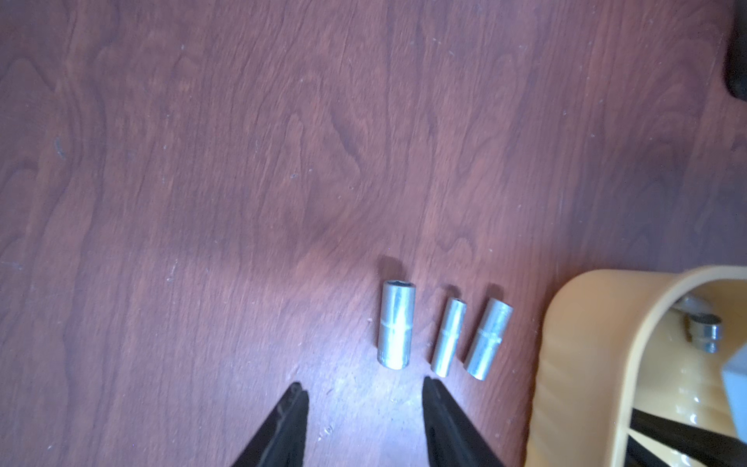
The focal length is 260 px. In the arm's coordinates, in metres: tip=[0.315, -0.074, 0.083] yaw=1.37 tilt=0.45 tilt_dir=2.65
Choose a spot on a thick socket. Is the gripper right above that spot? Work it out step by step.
Thick socket: at (398, 290)
Going straight down, the gripper lands at: (354, 316)
Offset right in the image ≈ 0.025 m
Offset up in the image ≈ 0.019 m
Image right, in the arm's axes = (cos(yaw), sin(yaw)) = (cos(1.37), sin(1.37)) = (0.199, 0.980)
Image up, in the arm's axes = (-sin(yaw), cos(yaw)) = (-0.980, 0.199)
Move = offset right × image right + offset up × image up = 0.025 × (0.199, 0.980) + 0.019 × (-0.980, 0.199) = (-0.014, 0.028) m
New position = tip + move = (0.315, -0.074) + (-0.014, 0.028) = (0.301, -0.046) m
Distance to move = √((-0.014)² + 0.028²) = 0.031 m
Lined up (within 0.02 m)? 0.031 ≥ 0.02, so no
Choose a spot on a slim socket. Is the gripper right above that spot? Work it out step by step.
Slim socket: at (449, 331)
Going straight down, the gripper lands at: (354, 316)
Offset right in the image ≈ 0.061 m
Offset up in the image ≈ -0.008 m
Image right, in the arm's axes = (cos(yaw), sin(yaw)) = (cos(1.37), sin(1.37)) = (0.199, 0.980)
Image up, in the arm's axes = (-sin(yaw), cos(yaw)) = (-0.980, 0.199)
Move = offset right × image right + offset up × image up = 0.061 × (0.199, 0.980) + (-0.008) × (-0.980, 0.199) = (0.020, 0.058) m
New position = tip + move = (0.315, -0.074) + (0.020, 0.058) = (0.335, -0.016) m
Distance to move = √(0.020² + 0.058²) = 0.061 m
Lined up (within 0.02 m)? 0.061 ≥ 0.02, so no
